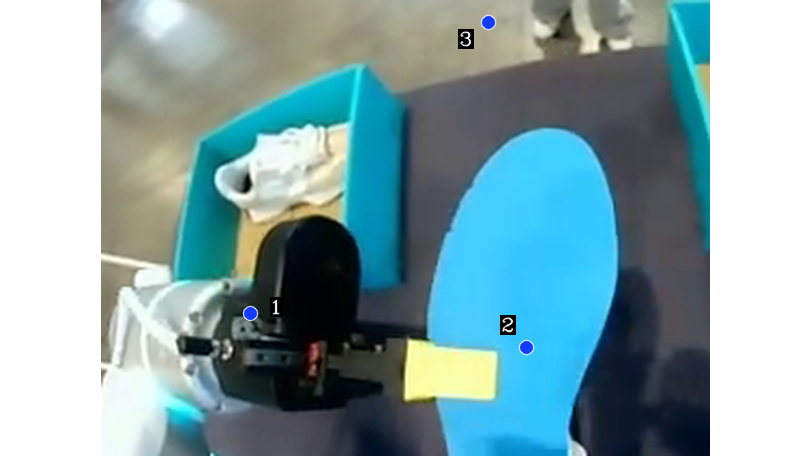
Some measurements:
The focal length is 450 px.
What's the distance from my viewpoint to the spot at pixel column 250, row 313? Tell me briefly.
Looks like 0.252 metres.

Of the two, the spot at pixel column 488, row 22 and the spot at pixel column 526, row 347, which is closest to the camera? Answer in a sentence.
Pretty sure it's the spot at pixel column 526, row 347.

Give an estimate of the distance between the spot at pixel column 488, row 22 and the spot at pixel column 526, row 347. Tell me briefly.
roughly 1.893 metres

